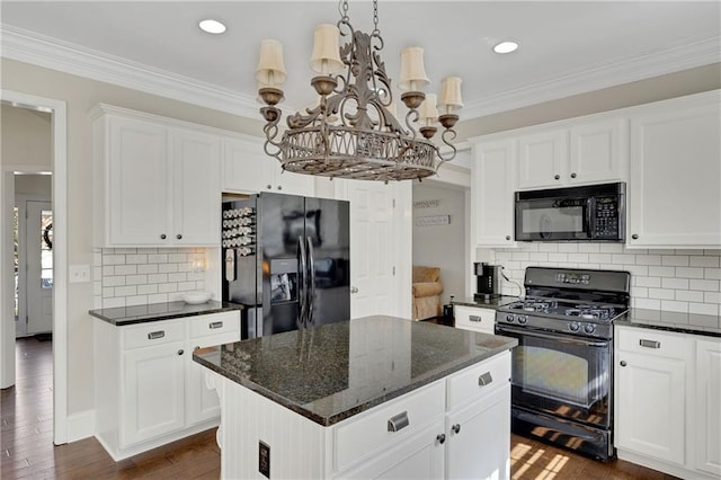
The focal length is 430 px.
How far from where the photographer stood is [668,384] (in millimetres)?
2488

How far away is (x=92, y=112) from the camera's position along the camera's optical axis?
2.96m

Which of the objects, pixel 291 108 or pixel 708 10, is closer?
pixel 708 10

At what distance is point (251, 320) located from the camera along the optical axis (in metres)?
3.24

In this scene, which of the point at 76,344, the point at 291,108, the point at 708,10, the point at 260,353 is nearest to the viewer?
the point at 260,353

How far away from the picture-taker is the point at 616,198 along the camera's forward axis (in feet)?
9.48

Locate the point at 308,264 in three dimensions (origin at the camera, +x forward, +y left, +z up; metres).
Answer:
(3.43, 0.42, -0.19)

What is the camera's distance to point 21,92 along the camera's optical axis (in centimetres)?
276

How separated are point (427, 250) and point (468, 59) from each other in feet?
19.7

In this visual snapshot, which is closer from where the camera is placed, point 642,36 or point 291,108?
point 642,36

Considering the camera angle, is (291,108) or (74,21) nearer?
(74,21)

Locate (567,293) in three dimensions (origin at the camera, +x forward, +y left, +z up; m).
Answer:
(3.36, -1.63, -0.42)

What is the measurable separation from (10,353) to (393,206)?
13.0ft

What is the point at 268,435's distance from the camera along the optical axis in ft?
5.02

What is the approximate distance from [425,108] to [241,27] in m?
1.30

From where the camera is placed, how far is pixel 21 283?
6.03 m

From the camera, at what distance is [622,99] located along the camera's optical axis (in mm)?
3086

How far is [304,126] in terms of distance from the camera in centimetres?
178

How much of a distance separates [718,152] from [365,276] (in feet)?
9.42

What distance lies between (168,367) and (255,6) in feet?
7.59

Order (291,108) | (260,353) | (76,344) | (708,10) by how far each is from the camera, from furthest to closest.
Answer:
(291,108) > (76,344) > (708,10) > (260,353)

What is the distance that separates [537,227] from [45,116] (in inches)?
179

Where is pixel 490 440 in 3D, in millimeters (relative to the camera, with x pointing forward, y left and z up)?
(2066, -630, -968)
